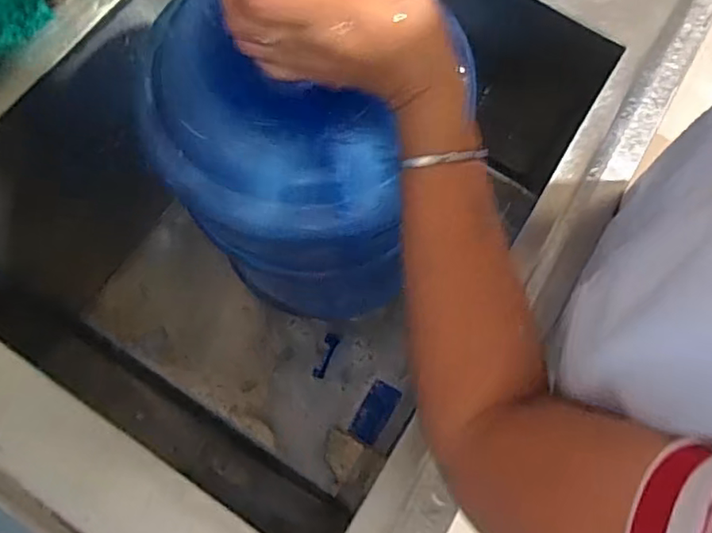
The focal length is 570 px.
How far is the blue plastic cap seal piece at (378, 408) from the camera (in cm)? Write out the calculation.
Opposite edges: (390, 384), (358, 441)
True size ≈ 8.4 cm
Size in the image = √((390 - 358)² + (441 - 384)²) = 65 px
Depth = focal length · true size / size in the image = 570 · 8.4 / 65 = 73.7 cm
